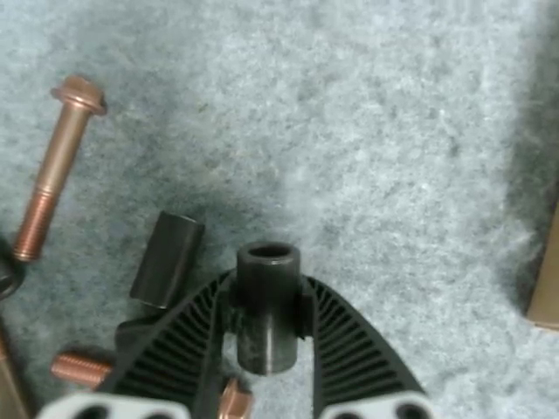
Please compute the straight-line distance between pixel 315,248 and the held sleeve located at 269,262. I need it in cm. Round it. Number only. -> 4
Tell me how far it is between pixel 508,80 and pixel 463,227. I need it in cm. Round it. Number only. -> 7
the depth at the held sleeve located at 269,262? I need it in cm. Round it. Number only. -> 11
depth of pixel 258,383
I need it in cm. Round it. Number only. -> 14
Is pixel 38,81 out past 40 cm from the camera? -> no
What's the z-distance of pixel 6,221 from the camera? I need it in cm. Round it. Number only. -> 15
